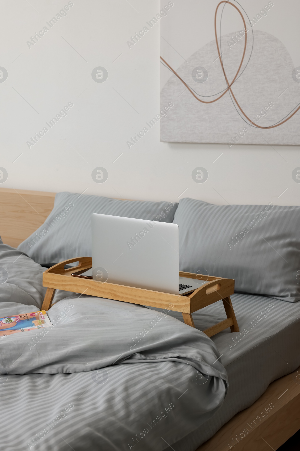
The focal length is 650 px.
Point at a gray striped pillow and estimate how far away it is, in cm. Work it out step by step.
Pixel: (78, 224)
Edge pixels: (19, 246), (175, 203)
Span in the image = √((175 - 19)² + (246 - 203)²) = 162 px
Physical span ≈ 65.1 cm
Distance = focal length × physical span / span in the image = 650 × 65.1 / 162 = 261.2 cm
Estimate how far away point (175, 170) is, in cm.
270.8
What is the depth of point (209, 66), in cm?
253.4
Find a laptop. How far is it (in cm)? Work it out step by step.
Pixel: (138, 254)
Edge pixels: (91, 233), (202, 284)
Span in the image = √((202 - 91)² + (284 - 233)²) = 122 px
Physical span ≈ 35.3 cm
Distance = focal length × physical span / span in the image = 650 × 35.3 / 122 = 188.1 cm
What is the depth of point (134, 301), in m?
1.881
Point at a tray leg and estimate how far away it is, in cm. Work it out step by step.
Pixel: (230, 313)
Edge pixels: (225, 297), (236, 331)
Span in the image = √((236 - 225)² + (331 - 297)²) = 36 px
Physical span ≈ 10.5 cm
Distance = focal length × physical span / span in the image = 650 × 10.5 / 36 = 189.6 cm
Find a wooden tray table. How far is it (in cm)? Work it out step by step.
Pixel: (142, 294)
Edge pixels: (43, 278), (231, 305)
Span in the image = √((231 - 43)² + (305 - 278)²) = 190 px
Physical span ≈ 55.8 cm
Distance = focal length × physical span / span in the image = 650 × 55.8 / 190 = 190.9 cm
